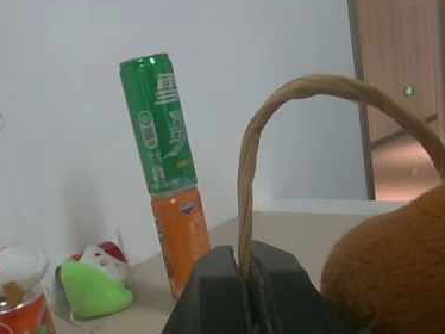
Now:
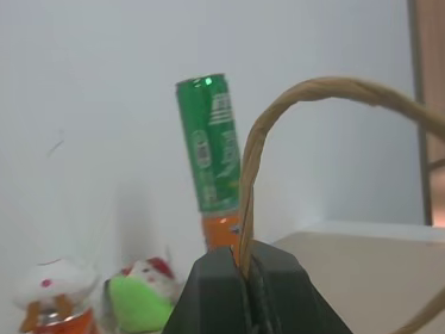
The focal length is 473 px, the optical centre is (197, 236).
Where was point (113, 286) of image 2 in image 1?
[64, 272]
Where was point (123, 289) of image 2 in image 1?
[75, 274]
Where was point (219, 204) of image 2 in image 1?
[168, 184]
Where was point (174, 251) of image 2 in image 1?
[124, 234]
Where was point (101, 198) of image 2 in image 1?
[48, 183]
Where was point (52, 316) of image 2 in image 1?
[2, 305]
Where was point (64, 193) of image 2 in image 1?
[9, 179]
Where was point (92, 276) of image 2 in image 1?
[41, 262]
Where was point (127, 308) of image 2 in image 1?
[80, 293]
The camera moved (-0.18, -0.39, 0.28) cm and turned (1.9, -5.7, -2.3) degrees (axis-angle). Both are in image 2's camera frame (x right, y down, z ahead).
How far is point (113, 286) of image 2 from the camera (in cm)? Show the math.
In image 1: (64, 272)
Lens distortion: small
With the camera's turn undone = (64, 272) rotated by (-1.9, 5.7, 2.3) degrees = (112, 282)
Parallax in y = 282 − 286 = -4 px, too small to triangulate
Estimated depth ≈ 58.4 cm
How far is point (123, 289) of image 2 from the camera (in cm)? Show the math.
In image 1: (75, 274)
Lens distortion: small
With the camera's turn undone = (75, 274) rotated by (-1.9, 5.7, 2.3) degrees = (122, 285)
Parallax in y = 285 − 289 = -4 px, too small to triangulate
Estimated depth ≈ 57.4 cm
